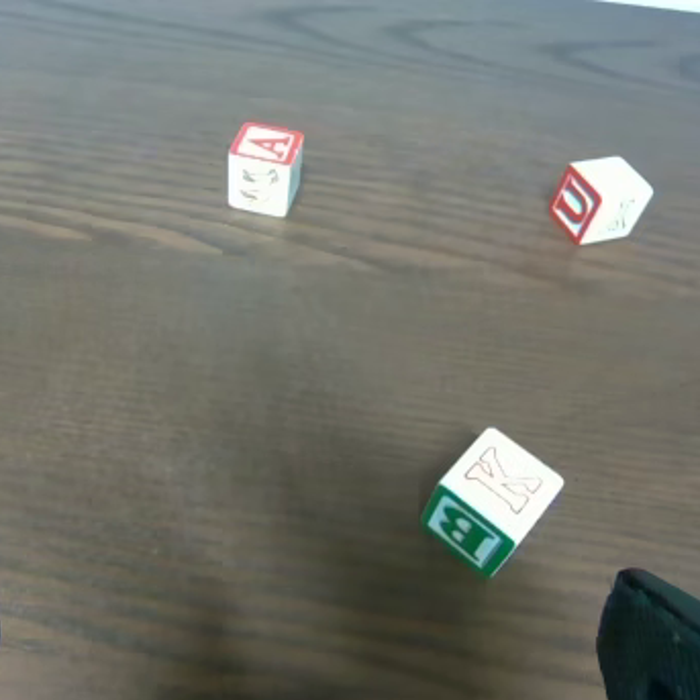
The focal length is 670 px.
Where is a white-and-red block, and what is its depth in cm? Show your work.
Location: (603, 194)
Edges: (573, 239), (624, 160)
Apparent size = sqrt((624 - 573)^2 + (239 - 160)^2) = 94 px
Physical size ≈ 4.5 cm
Depth = focal length * physical size / apparent size = 670 * 4.5 / 94 = 32.1 cm
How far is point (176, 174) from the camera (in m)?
0.34
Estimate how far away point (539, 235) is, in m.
0.34
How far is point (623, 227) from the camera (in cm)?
33.3
